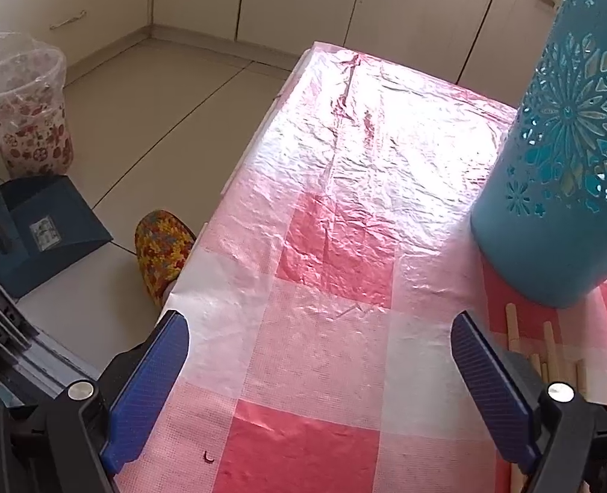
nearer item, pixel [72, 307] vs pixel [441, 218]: pixel [441, 218]
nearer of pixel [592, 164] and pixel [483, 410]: pixel [483, 410]
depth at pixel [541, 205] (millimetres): 153
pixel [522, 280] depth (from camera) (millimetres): 181
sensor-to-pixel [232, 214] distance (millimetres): 174
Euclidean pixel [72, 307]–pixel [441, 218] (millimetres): 613
